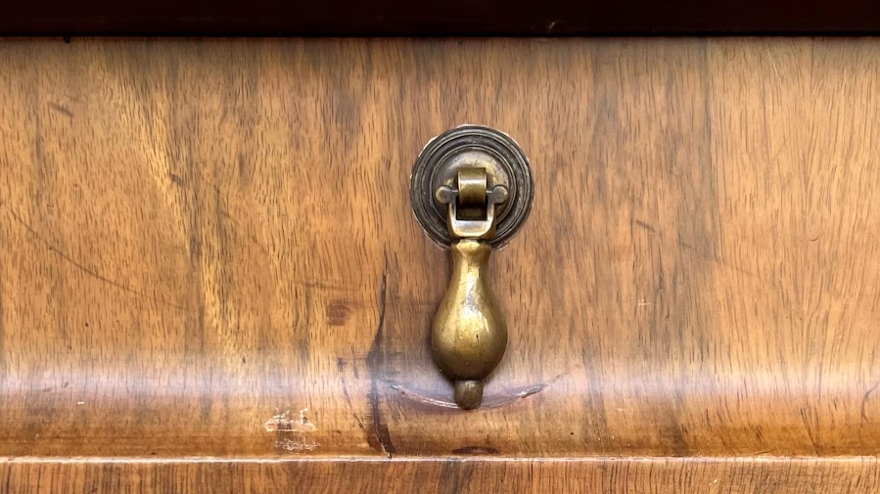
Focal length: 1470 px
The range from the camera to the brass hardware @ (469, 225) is 33.3 centimeters.
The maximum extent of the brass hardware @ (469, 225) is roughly 6.5 centimeters.
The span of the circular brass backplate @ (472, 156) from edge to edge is 2.8 centimeters.
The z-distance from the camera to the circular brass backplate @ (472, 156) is 33.8 centimeters.
